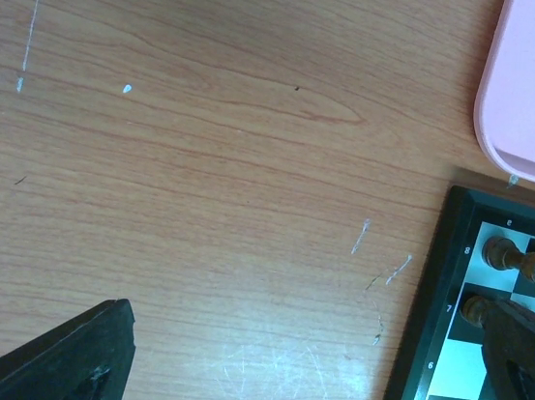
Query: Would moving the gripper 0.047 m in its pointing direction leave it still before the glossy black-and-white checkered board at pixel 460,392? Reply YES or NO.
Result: YES
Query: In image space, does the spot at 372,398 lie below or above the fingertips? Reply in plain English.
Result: In the picture, the spot at 372,398 is below the fingertips.
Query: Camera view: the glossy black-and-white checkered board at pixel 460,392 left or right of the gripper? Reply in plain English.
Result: Compared with the jaws, the glossy black-and-white checkered board at pixel 460,392 is off to the right.
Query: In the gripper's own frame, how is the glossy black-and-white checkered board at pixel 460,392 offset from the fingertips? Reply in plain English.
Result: The TCP reaches the glossy black-and-white checkered board at pixel 460,392 after a tool-frame translation of 0.083 m to the right, 0.115 m down and 0.066 m forward.
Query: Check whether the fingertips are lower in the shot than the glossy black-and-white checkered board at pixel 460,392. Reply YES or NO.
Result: NO.
